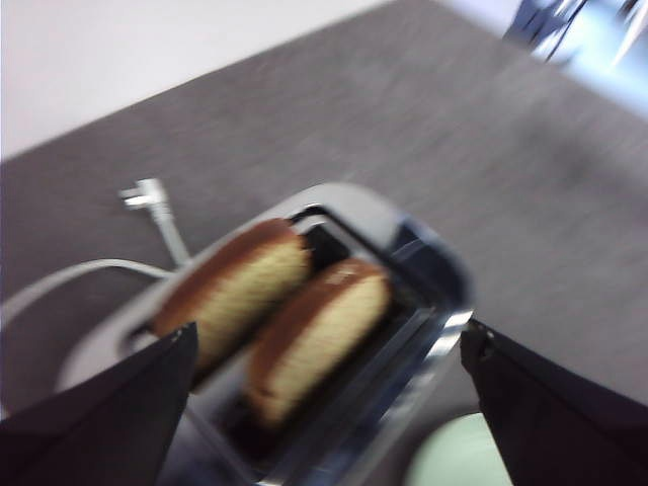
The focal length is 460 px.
distance camera to the spot at pixel <152, 52> (cm)	62
depth of the spot at pixel <554, 200> (cm)	64
sensor-to-spot at pixel <298, 111> distance (cm)	68
